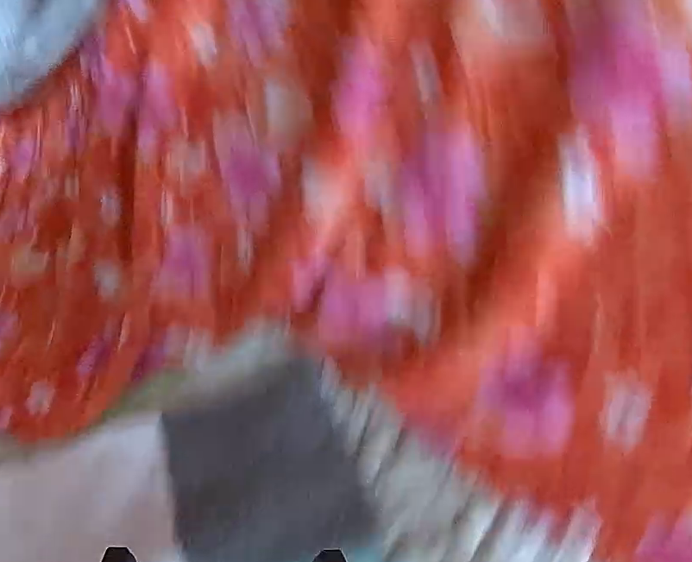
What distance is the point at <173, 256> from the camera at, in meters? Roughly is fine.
0.20 meters

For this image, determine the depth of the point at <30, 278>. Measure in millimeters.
230 millimeters

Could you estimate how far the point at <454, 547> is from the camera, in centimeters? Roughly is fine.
16 centimeters

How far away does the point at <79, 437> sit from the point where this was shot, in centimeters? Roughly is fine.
20 centimeters

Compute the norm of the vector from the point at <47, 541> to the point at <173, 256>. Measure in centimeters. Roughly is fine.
13 centimeters

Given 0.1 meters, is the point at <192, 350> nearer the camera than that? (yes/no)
No

